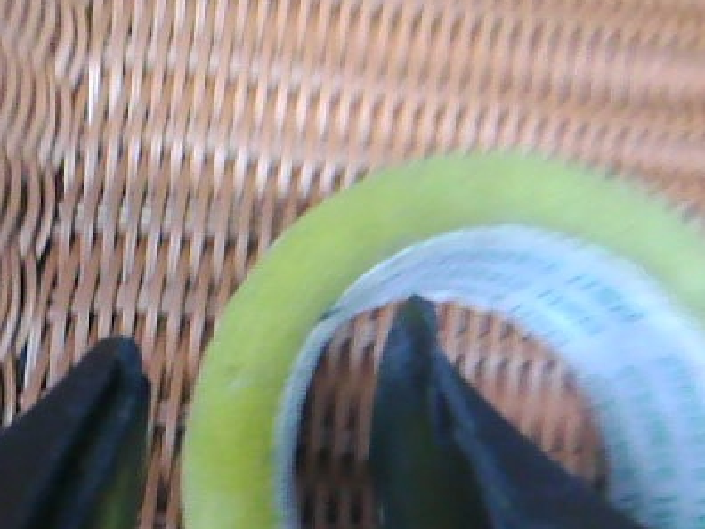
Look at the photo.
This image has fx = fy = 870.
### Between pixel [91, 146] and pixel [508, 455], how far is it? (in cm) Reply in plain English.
~14.6 centimetres

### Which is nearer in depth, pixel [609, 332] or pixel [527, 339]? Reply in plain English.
Pixel [609, 332], I think.

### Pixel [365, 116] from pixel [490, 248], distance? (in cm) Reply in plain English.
roughly 7.0 centimetres

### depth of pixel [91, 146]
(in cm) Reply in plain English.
Depth: 20.7 centimetres.

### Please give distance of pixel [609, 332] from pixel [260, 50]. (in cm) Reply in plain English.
About 11.0 centimetres apart.

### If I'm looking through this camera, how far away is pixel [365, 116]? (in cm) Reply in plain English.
I'd say 22.1 centimetres.

